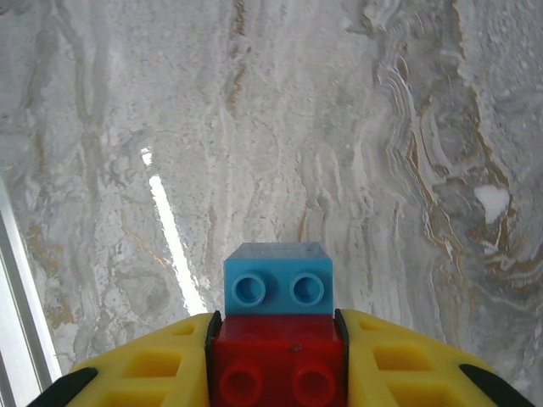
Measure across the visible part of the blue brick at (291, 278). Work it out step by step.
True span ≈ 3.0 cm
Edge pixels: (224, 278), (332, 278)
Span in pixels = 332 - 224 = 108 px
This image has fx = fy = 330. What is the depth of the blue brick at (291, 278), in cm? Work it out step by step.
Depth = focal length × true span / span in pixels = 330 × 3.0 / 108 = 9.2 cm
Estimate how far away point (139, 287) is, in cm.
21.4
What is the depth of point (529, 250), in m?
0.189
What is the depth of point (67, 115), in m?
0.224
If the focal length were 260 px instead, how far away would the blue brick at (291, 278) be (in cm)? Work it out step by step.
Depth = focal length × true span / span in pixels = 260 × 3.0 / 108 = 7.2 cm
